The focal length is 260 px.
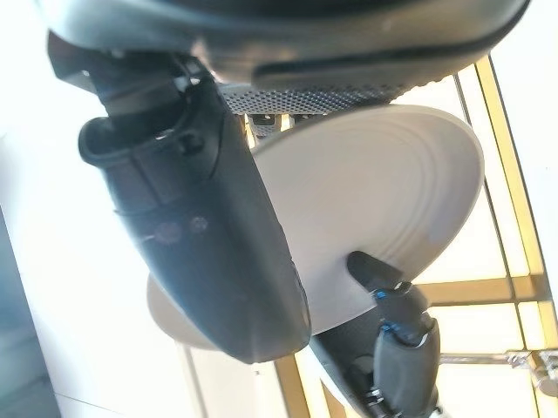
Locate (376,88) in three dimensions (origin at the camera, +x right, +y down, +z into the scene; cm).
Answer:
(2.5, -3.4, 6.9)

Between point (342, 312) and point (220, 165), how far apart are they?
0.584ft

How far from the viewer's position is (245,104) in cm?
8.7

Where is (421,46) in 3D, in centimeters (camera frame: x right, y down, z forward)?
(2.8, -3.4, 5.2)

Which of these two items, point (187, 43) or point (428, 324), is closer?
point (187, 43)

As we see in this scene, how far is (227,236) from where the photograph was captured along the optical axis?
0.067m

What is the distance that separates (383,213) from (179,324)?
141mm

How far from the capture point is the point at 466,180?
6.48 inches

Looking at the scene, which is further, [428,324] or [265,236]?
[428,324]

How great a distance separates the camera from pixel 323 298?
19.5 cm

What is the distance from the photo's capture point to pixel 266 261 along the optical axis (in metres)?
0.075

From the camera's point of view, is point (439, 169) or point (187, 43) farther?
point (439, 169)

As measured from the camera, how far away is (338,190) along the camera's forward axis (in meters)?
0.143

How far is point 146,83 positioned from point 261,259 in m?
0.049

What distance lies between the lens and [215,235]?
6.6cm

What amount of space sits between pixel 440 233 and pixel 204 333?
0.181m

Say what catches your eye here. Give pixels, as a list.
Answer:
- plate (384, 191)

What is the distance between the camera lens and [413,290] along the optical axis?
0.176 metres
